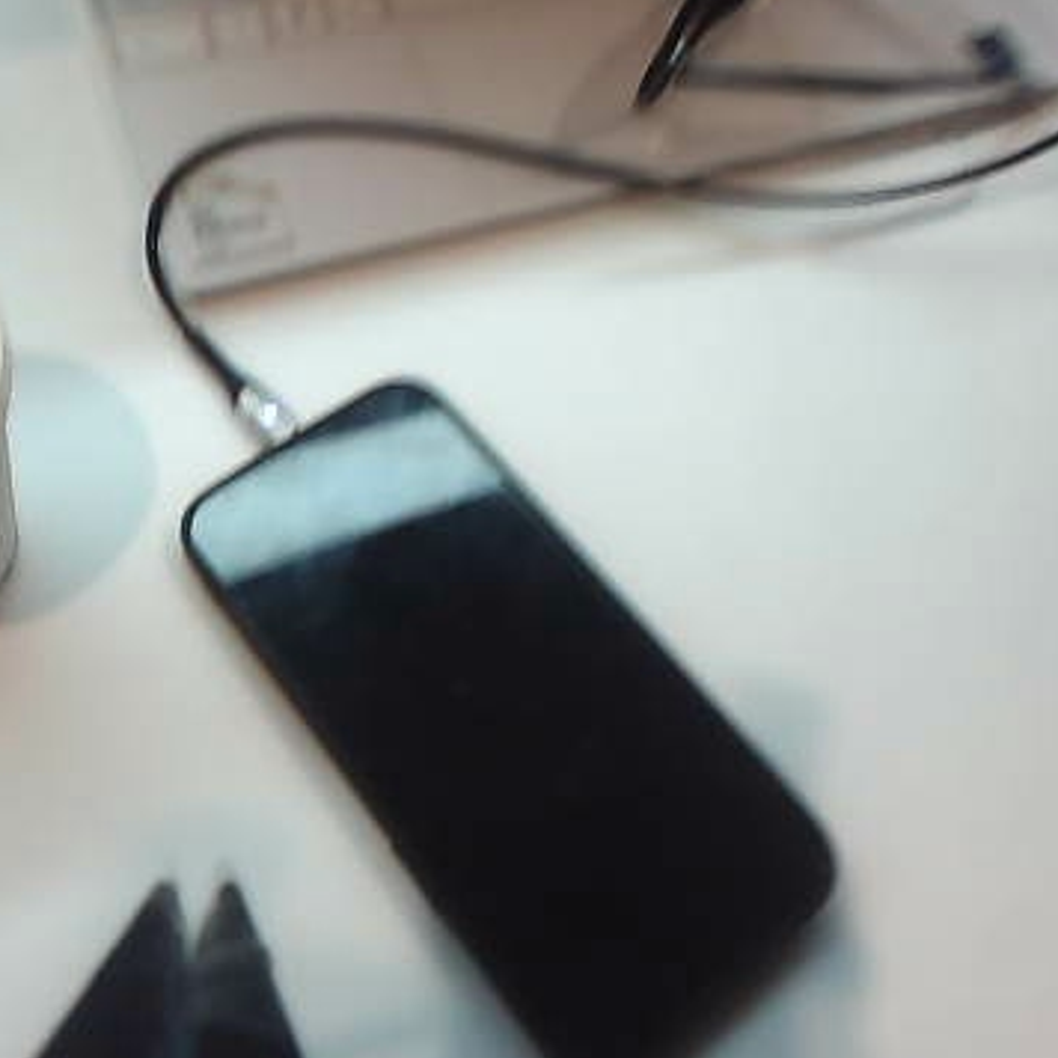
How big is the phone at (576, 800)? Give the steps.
Real span: about 16.5 cm
Endpoints: (300, 432), (728, 1003)
Apparent span = sqrt((728 - 300)^2 + (1003 - 432)^2) = 714 px
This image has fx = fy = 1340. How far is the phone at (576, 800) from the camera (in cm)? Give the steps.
Depth = focal length * real span / apparent span = 1340 * 16.5 / 714 = 31.0 cm
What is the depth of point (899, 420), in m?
0.371
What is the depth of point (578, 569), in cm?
33.6
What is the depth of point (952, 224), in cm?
40.6
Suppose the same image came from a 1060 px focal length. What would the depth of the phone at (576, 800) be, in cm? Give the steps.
Depth = focal length * real span / apparent span = 1060 * 16.5 / 714 = 24.5 cm
